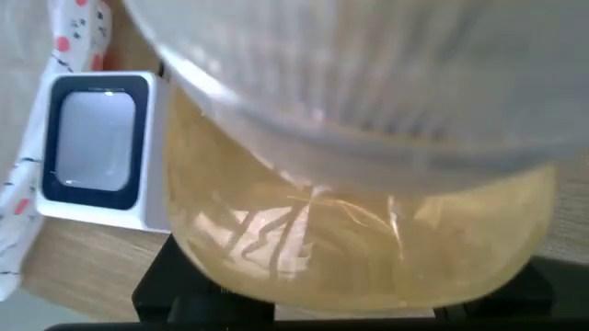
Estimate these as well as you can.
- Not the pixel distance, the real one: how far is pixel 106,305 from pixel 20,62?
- About 26.7 cm.
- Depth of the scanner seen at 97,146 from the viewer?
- About 20.8 cm.
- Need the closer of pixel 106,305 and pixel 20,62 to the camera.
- Pixel 106,305.
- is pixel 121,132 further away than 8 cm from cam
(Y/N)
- Y.
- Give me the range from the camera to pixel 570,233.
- About 18.2 cm.
